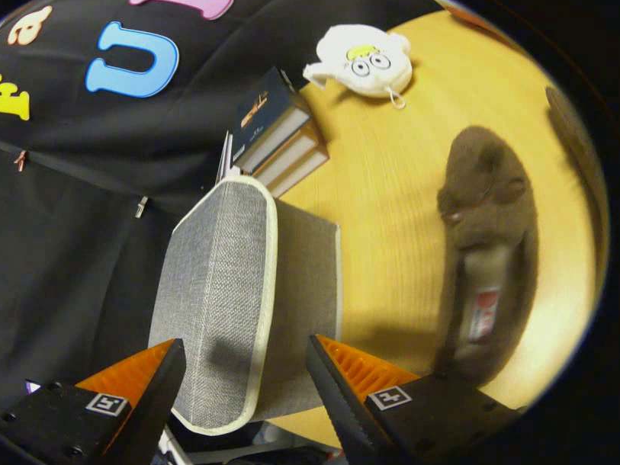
What distance is the black cloth wall seen at (57,245) from the camera at? 24.2 in from the camera.
Depth check: which is nearer the camera, the grey fabric storage box seen at (217,293) or the wooden table seen at (393,208)? That's the grey fabric storage box.
Which is closer to where the photo was taken from, the spot at (280,173) or the spot at (290,290)? Closer: the spot at (290,290)
